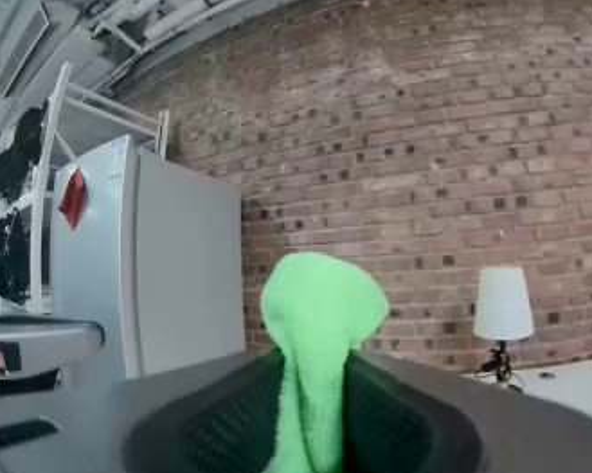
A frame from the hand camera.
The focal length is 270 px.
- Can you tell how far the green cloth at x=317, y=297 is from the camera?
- 10.8 centimeters
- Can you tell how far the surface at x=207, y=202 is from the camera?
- 94.3 centimeters
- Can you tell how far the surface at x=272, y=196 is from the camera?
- 115.4 centimeters
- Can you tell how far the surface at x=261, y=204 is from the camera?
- 117.5 centimeters
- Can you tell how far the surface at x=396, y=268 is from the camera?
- 93.0 centimeters
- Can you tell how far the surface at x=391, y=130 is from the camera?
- 95.6 centimeters
